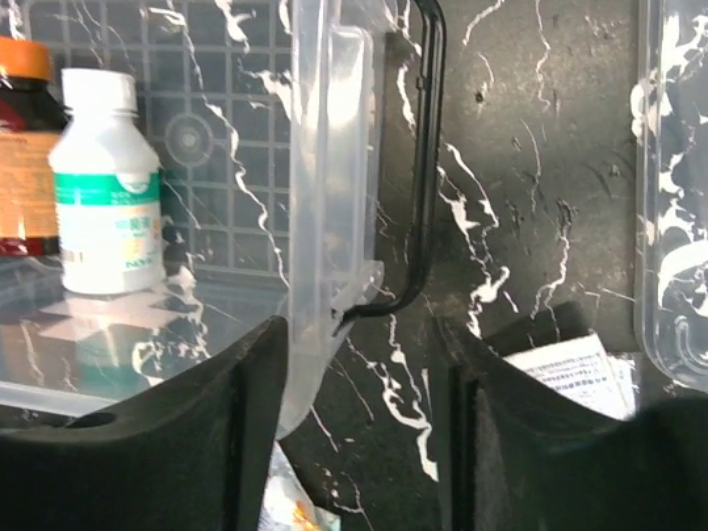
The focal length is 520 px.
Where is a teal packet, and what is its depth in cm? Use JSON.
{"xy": [296, 529], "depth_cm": 27.9}
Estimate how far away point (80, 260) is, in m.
0.232
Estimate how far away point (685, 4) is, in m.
0.208
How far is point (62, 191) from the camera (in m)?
0.226
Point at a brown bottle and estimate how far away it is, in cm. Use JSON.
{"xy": [15, 121], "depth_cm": 23.0}
